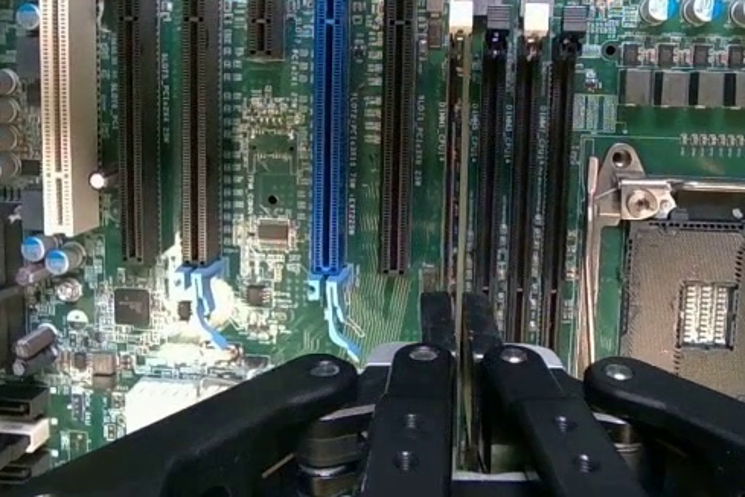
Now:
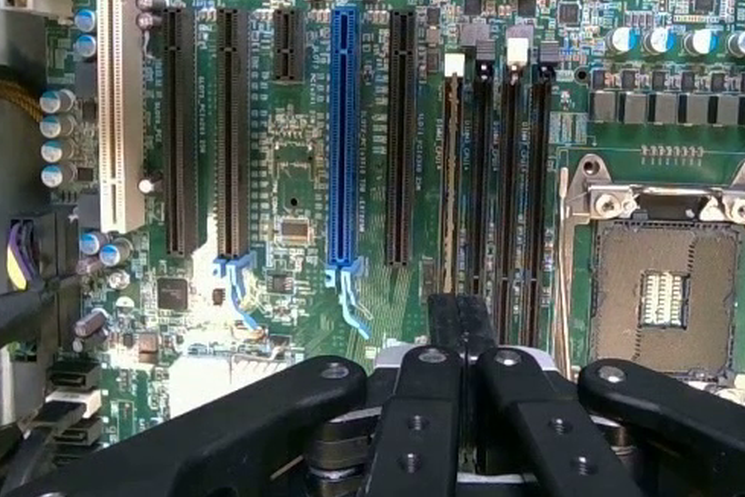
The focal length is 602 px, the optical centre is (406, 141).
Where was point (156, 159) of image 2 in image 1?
[112, 149]
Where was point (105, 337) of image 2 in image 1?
[54, 357]
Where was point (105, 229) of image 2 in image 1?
[50, 231]
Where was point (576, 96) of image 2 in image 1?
[604, 75]
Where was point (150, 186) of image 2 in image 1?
[102, 181]
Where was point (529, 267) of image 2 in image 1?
[548, 276]
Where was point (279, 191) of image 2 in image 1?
[255, 187]
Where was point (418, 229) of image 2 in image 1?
[417, 232]
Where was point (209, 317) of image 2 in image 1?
[174, 335]
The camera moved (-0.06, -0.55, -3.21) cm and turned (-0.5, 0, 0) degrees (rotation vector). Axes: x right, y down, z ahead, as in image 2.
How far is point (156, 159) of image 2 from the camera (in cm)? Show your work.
Match in image 1: (112, 149)
Lens distortion: small
Corrected for the turn = (112, 149) rotated by (0.5, 0, 0) degrees = (112, 144)
Disparity in x = 112 - 156 = -44 px
Pixels from centre = 112 - 406 = -294 px
Depth = (focal length * move right - pixels from centre * move ahead) / disparity = (602 * (-0.06) - (-294) * (-3.21)) / (-44) = (-36.12 - 943.74) / (-44) = -979.86 / (-44) = 22.3 cm
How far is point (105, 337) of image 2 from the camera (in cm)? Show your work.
Match in image 1: (54, 357)
Lens distortion: small
Corrected for the turn = (54, 357) rotated by (0.5, 0, 0) degrees = (55, 351)
Disparity in x = 55 - 105 = -50 px
Pixels from centre = 55 - 406 = -351 px
Depth = (focal length * move right - pixels from centre * move ahead) / disparity = (602 * (-0.06) - (-351) * (-3.21)) / (-50) = (-36.12 - 1126.71) / (-50) = -1162.83 / (-50) = 23.3 cm
